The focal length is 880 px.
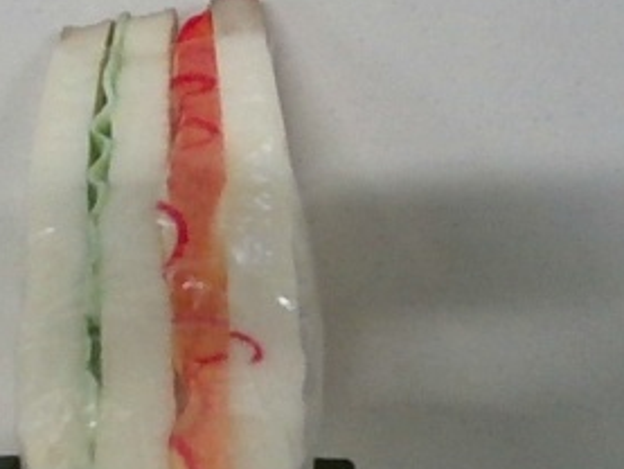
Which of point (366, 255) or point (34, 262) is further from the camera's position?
point (366, 255)

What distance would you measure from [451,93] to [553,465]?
0.096 m

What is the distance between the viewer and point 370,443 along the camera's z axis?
0.725 ft

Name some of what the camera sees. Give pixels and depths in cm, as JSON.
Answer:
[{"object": "sandwich", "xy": [161, 251], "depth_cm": 15.6}]

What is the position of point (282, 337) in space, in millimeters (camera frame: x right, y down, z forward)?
(-5, 17, 148)

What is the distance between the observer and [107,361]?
14.5 centimetres

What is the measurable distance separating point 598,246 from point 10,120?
0.467 feet

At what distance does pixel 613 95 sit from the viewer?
20.7cm

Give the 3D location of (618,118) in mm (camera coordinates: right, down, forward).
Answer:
(70, -27, 208)

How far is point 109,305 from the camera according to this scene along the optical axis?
15.1cm

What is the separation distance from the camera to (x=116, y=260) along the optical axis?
0.511 feet

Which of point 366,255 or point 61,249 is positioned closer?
point 61,249

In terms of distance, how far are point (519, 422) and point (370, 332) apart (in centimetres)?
4.4

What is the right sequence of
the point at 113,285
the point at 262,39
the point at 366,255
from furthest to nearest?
1. the point at 366,255
2. the point at 262,39
3. the point at 113,285

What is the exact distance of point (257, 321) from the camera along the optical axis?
0.149 m

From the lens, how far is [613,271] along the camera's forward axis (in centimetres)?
21.5

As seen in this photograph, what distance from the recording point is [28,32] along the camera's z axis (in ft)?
0.642

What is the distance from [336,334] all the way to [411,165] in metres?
0.045
